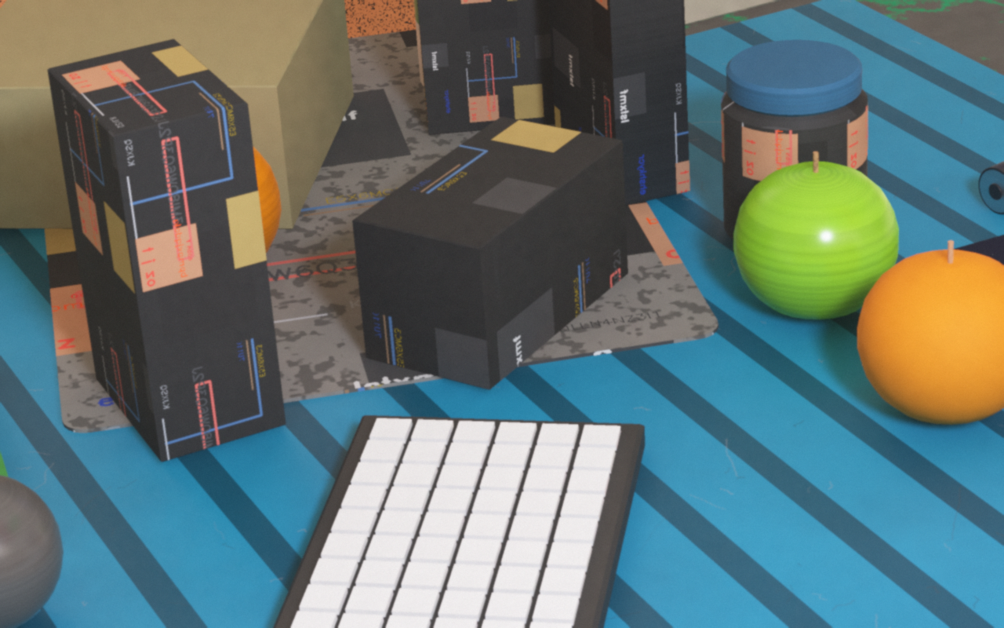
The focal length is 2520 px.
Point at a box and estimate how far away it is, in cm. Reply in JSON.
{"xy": [492, 250], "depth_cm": 116.1}
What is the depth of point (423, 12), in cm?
141.8
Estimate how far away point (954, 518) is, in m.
1.070
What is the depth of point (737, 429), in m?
1.145
